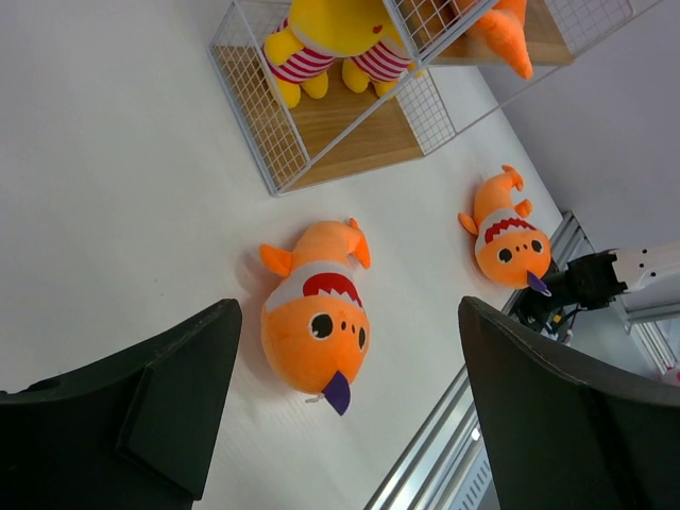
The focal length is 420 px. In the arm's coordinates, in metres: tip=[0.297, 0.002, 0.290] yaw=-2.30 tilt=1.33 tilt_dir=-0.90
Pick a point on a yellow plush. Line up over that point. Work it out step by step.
Yellow plush: pixel (324, 37)
Where the gripper would land: (173, 381)
Offset right in the picture ≈ 0.065 m
Offset up in the picture ≈ 0.326 m
Picture right, in the arm's axes = (cos(yaw), sin(yaw)) = (cos(-2.30), sin(-2.30)) = (-0.666, -0.746)
Picture up, in the arm's axes = (-sin(yaw), cos(yaw)) = (0.746, -0.666)
Move = offset right × picture right + offset up × picture up = 0.065 × (-0.666, -0.746) + 0.326 × (0.746, -0.666) = (0.200, -0.266) m
New position = tip + move = (0.297, 0.002) + (0.200, -0.266) = (0.497, -0.264) m
Length of the move = √(0.200² + (-0.266)²) = 0.333 m
Already lined up (within 0.02 m)? 0.333 ≥ 0.02, so no
